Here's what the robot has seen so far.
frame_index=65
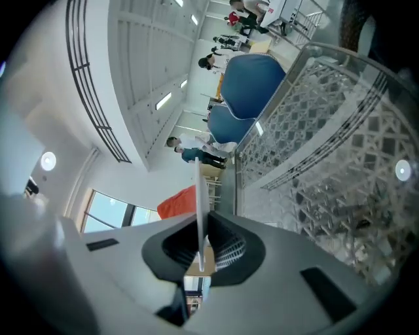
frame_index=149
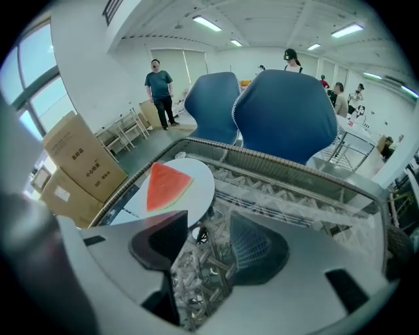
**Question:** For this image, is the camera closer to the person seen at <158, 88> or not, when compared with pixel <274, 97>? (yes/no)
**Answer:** No.

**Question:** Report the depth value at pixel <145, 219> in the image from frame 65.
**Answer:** 8.6 feet.

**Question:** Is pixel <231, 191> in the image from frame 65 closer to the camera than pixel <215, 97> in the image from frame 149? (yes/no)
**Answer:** No.

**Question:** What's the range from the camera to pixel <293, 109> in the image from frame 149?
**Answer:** 0.9 feet.

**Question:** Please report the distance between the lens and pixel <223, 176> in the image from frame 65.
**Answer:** 8.9 feet.

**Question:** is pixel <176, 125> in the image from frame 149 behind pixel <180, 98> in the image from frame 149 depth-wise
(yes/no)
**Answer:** No.

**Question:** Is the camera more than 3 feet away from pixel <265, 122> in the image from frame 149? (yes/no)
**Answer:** No.

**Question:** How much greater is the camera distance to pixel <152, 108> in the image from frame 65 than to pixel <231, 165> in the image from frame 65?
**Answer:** 1.3 feet.

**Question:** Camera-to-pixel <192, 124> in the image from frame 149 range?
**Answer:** 7.4 feet.

